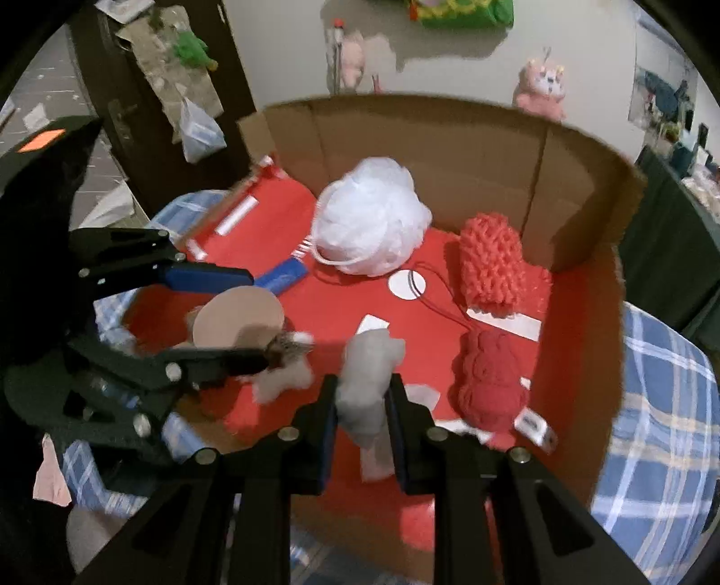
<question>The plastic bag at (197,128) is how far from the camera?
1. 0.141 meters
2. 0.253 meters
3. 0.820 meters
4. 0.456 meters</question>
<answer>3</answer>
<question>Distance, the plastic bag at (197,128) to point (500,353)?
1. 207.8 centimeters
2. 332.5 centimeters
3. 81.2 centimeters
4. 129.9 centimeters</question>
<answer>4</answer>
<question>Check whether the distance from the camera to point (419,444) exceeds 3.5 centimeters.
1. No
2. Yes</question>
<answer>2</answer>
